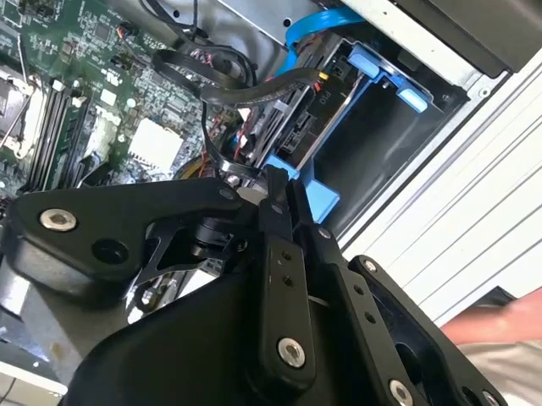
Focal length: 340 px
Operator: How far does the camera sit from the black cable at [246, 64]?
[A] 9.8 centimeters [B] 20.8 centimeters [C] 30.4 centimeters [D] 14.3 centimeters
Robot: C
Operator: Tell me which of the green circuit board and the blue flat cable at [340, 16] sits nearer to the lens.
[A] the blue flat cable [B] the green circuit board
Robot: A
